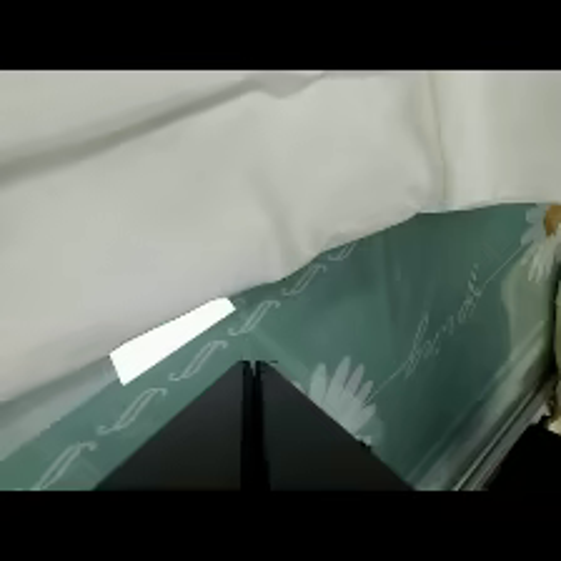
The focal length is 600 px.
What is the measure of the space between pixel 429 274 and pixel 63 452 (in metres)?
0.26

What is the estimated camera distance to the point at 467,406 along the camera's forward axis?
1.635 feet

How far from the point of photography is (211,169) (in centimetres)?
25.3

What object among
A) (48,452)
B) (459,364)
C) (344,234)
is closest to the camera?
(48,452)

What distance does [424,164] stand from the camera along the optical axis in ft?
1.13

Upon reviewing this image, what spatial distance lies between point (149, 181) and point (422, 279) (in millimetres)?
218

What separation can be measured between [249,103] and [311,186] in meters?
0.06

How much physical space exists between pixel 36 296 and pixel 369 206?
0.18 meters

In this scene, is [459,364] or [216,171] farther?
[459,364]

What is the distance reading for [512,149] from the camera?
378 mm

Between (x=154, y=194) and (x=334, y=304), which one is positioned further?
(x=334, y=304)

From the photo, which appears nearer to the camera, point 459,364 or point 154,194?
point 154,194

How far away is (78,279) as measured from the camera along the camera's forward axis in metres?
0.22

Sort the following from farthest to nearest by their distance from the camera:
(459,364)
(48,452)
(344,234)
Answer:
(459,364) > (344,234) > (48,452)

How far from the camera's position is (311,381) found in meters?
0.34

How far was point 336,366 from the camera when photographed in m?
0.35

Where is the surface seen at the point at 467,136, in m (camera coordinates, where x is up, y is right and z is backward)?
(0.091, 0.121, -0.355)

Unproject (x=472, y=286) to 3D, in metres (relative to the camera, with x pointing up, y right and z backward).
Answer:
(0.002, 0.155, -0.443)

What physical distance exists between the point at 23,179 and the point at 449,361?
346 mm

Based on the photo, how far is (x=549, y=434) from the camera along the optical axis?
1.938 ft

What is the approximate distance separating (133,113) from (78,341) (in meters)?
0.09

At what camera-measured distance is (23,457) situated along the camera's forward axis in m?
0.23

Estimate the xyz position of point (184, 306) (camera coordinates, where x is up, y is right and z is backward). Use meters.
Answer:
(-0.007, -0.034, -0.261)
